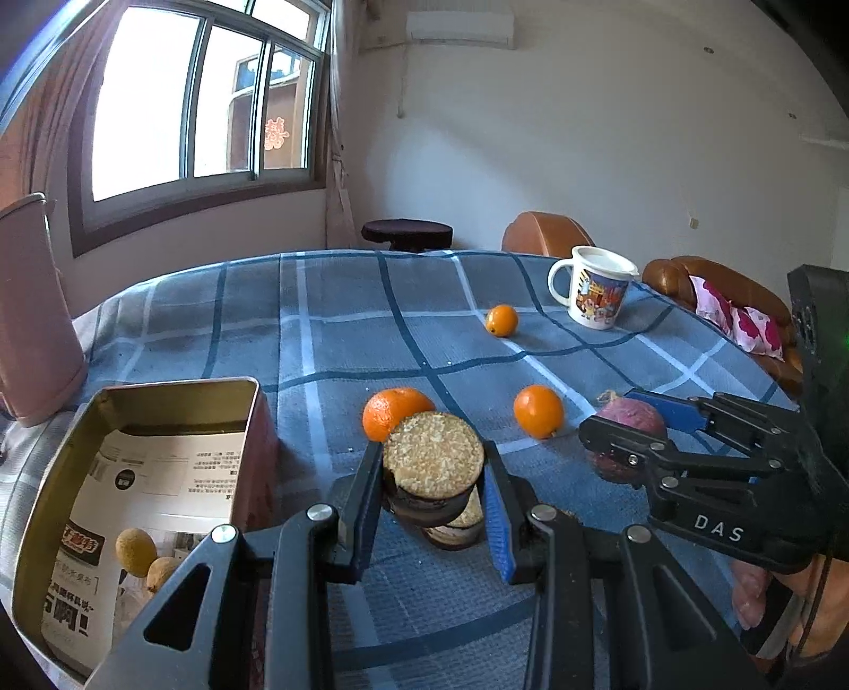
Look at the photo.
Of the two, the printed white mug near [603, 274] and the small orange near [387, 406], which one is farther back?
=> The printed white mug
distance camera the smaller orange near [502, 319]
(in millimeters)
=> 349 millimeters
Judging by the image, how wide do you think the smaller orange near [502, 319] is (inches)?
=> 1.4 inches
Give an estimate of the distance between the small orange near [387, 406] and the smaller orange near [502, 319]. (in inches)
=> 8.0 inches
